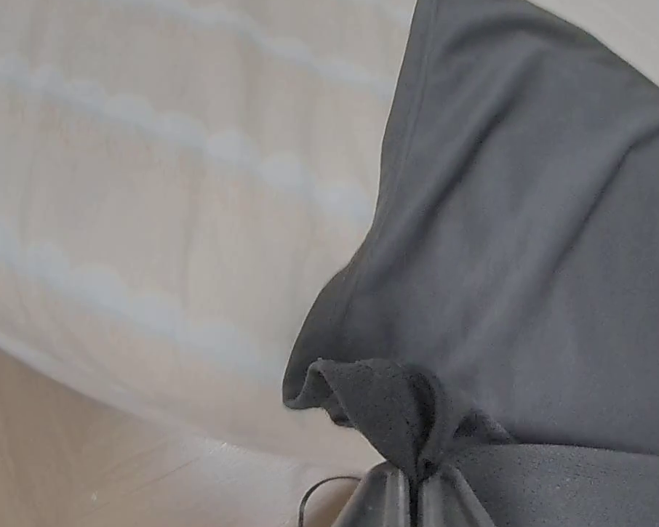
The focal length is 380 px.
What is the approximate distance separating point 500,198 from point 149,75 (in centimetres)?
18.8

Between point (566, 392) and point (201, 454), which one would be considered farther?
point (201, 454)

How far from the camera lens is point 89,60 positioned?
0.561 ft

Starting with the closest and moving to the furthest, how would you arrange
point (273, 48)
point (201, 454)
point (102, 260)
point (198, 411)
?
point (102, 260) < point (198, 411) < point (273, 48) < point (201, 454)

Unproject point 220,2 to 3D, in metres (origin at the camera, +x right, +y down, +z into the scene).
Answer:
(-0.071, -0.153, 0.200)

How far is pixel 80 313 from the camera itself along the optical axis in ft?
0.471

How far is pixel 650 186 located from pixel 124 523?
72.5cm

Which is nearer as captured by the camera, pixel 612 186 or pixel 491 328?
pixel 491 328

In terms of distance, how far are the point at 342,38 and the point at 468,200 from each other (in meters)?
0.126

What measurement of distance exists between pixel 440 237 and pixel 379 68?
11.0 centimetres

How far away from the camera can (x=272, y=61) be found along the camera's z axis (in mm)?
192

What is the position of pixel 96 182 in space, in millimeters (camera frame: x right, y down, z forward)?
(-99, -34, 151)

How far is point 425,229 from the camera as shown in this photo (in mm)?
168

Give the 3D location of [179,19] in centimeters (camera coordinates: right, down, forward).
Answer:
(-9.0, -13.5, 19.1)

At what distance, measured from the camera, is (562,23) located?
25.2 cm

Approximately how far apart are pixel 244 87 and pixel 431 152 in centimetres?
9.9

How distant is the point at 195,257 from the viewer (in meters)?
0.150

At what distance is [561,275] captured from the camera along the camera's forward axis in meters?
0.172

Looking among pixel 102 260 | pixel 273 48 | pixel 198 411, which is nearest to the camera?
pixel 102 260

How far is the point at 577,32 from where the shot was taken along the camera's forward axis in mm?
255

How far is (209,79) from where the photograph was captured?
18.0cm

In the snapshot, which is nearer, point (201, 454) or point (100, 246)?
point (100, 246)

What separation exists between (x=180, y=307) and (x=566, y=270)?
0.184 metres
